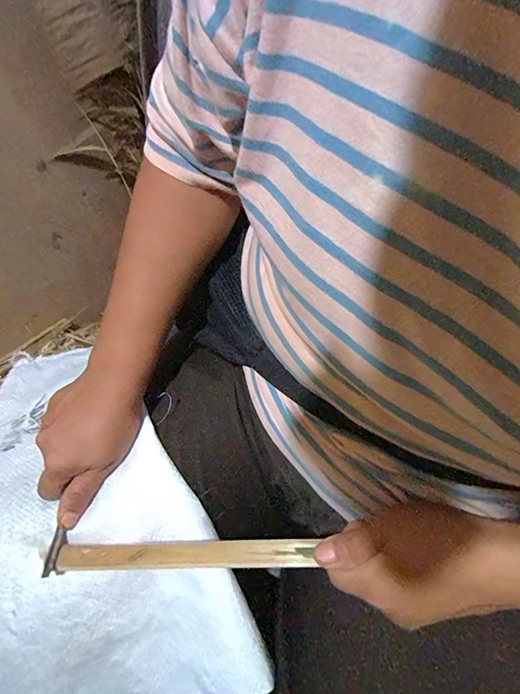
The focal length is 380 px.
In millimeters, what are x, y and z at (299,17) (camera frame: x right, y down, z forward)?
(16, -137, 156)

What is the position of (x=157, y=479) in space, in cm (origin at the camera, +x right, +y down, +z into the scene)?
(-8.9, 11.6, 32.7)

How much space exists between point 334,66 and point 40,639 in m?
0.429

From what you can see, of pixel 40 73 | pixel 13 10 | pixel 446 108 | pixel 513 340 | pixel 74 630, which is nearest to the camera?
pixel 446 108

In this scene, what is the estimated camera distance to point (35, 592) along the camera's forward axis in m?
0.303

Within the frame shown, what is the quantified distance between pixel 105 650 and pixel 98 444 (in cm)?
17.4

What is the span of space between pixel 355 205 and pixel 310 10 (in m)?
0.078

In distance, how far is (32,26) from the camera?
0.612 metres

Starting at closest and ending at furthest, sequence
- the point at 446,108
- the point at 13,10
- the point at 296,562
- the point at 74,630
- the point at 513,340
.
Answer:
the point at 446,108 → the point at 513,340 → the point at 296,562 → the point at 74,630 → the point at 13,10

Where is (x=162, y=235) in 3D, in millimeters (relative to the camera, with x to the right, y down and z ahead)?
(-77, -88, 298)

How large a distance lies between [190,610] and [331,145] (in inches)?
14.08

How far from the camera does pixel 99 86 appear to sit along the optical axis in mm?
761

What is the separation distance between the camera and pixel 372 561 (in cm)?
23.9

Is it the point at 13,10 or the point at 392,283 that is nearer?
the point at 392,283

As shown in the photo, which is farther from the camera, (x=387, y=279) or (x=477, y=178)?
(x=387, y=279)

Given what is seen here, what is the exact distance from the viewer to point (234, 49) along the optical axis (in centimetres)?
19.9

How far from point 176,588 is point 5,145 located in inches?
29.08

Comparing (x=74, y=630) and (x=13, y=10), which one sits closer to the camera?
(x=74, y=630)

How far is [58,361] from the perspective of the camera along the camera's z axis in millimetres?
527

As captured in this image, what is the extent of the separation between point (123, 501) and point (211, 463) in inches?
3.16

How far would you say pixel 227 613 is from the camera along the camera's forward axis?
31.6cm

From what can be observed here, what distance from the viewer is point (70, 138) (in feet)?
2.420

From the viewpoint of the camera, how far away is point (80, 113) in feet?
2.446
